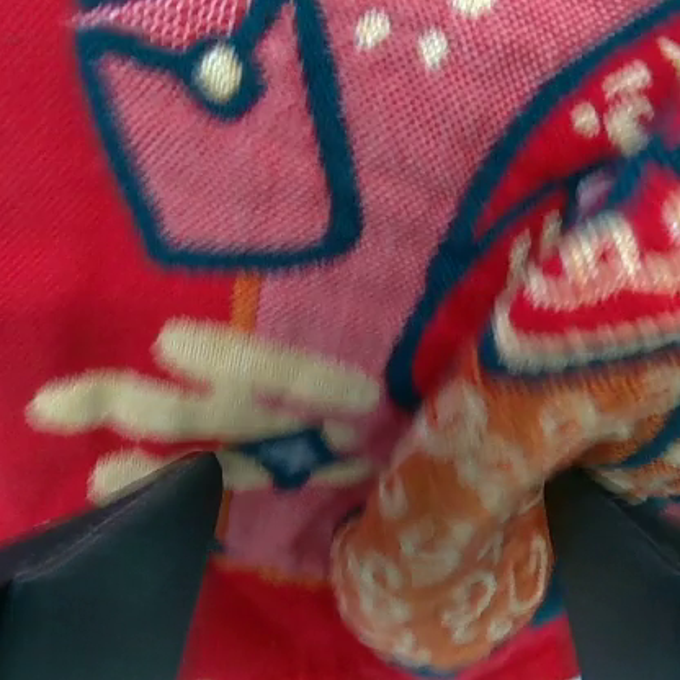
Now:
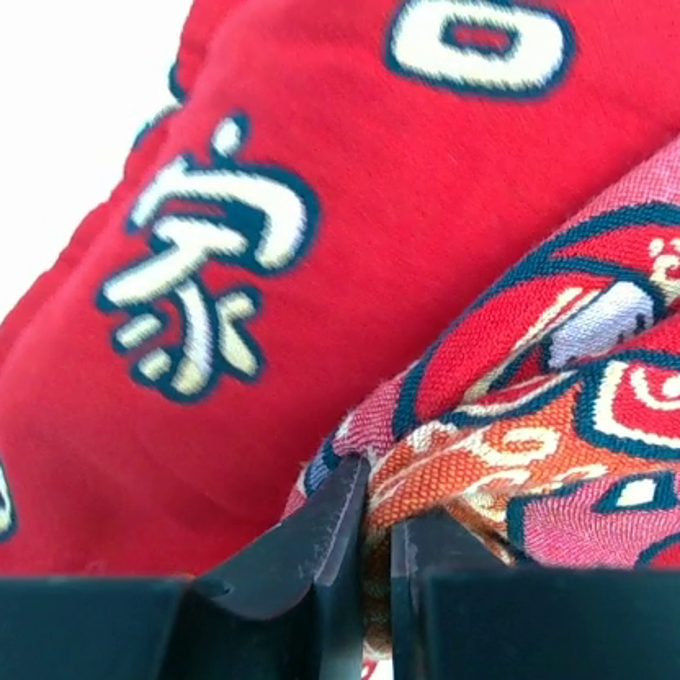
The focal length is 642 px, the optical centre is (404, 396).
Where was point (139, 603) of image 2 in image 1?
on the gripper
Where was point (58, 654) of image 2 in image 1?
on the gripper
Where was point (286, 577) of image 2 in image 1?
on the gripper
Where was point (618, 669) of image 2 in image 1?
on the gripper
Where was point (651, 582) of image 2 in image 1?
on the gripper
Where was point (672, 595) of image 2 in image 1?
on the gripper
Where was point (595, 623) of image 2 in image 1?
on the gripper
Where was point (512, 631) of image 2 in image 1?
on the gripper
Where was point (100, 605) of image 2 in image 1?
on the gripper
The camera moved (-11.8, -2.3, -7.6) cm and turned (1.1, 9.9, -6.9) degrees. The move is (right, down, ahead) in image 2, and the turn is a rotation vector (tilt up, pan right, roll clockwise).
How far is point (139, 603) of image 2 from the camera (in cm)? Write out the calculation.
Same point in image 1: it moves with the camera, so can't triangulate
Depth by eye ≈ 3.9 cm
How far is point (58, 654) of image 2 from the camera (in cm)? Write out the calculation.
Same point in image 1: it moves with the camera, so can't triangulate
Depth by eye ≈ 3.2 cm
